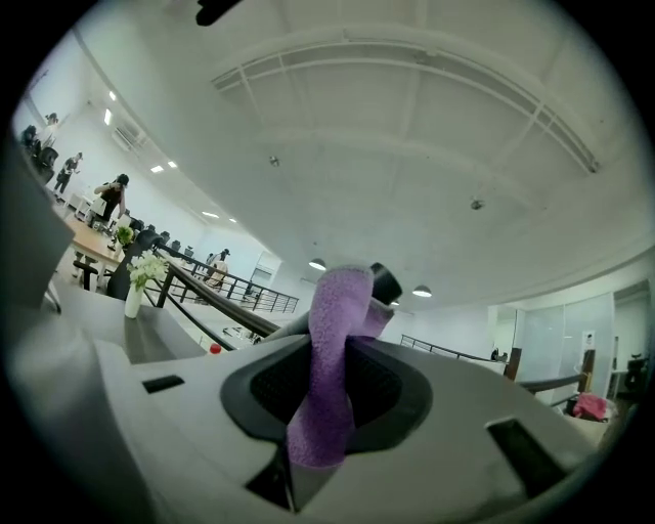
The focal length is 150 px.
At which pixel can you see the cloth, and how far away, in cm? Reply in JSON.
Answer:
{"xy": [331, 361], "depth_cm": 9.1}

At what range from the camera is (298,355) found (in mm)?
81

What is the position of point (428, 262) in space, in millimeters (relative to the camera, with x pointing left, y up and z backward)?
(-2681, -125, -3754)

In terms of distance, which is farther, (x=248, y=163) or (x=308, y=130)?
(x=248, y=163)

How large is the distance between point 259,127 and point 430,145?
273.3cm

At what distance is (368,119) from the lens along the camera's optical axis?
1.66 m

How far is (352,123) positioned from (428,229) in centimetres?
249.5

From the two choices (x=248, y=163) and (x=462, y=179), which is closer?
(x=462, y=179)

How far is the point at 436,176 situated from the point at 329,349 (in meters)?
2.85

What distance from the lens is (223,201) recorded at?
2.67m

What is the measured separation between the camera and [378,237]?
12.470 ft

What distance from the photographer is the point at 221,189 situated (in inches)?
97.13

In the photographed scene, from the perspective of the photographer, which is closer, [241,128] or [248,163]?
[241,128]

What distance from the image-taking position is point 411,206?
8.679 ft

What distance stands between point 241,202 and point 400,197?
3.24m

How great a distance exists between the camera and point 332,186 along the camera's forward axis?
292.7 cm

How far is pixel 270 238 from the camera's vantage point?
4344 mm

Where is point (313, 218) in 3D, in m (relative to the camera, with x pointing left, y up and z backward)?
(0.417, 1.041, -3.962)
